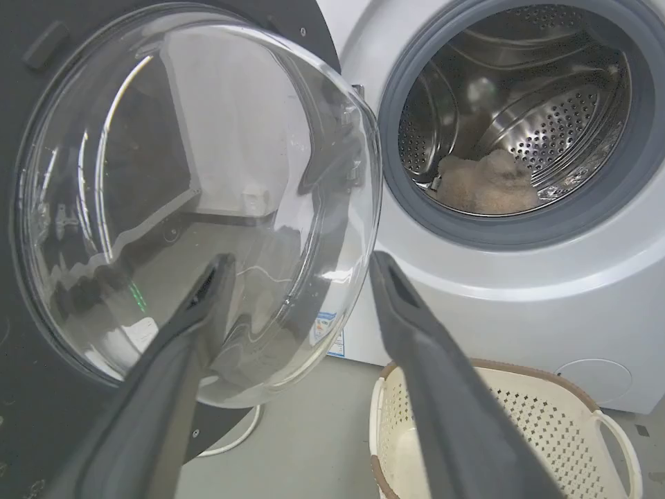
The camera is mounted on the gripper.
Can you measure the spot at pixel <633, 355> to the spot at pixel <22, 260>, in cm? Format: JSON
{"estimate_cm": 73.9}
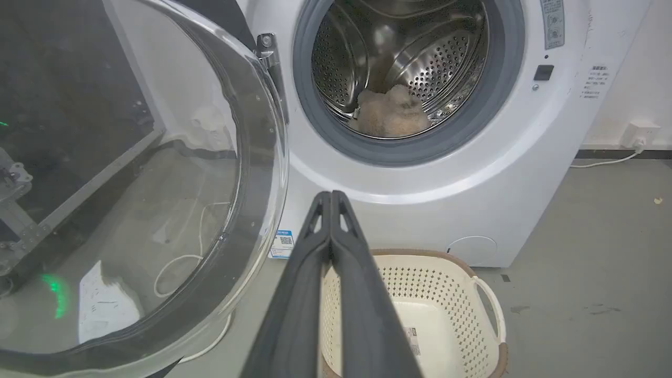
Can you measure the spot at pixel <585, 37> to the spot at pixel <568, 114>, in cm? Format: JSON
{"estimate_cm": 10.9}
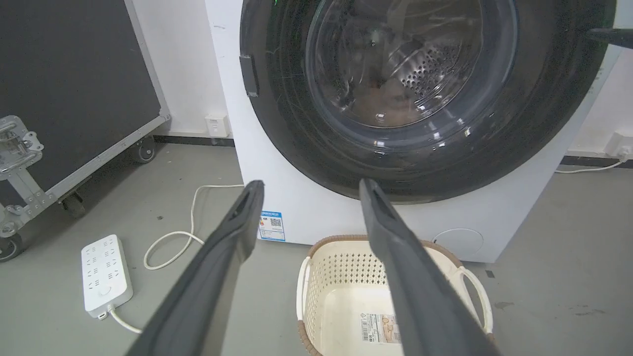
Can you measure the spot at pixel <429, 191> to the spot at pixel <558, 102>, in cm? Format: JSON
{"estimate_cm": 21.9}
